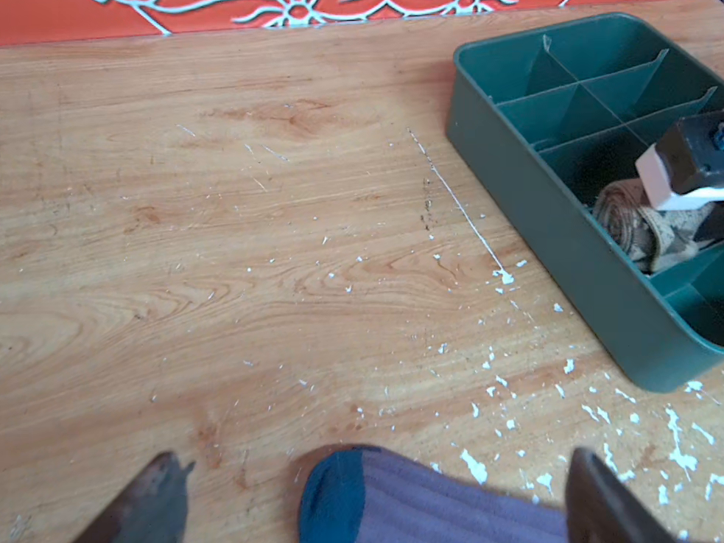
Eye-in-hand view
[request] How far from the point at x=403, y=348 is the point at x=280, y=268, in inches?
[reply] 4 in
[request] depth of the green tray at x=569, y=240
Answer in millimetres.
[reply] 364 mm
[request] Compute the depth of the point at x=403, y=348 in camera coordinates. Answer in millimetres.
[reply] 368 mm
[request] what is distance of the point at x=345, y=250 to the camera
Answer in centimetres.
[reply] 41 cm
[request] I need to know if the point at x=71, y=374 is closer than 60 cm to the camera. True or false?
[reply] true
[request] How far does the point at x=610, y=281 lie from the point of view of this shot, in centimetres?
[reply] 34 cm
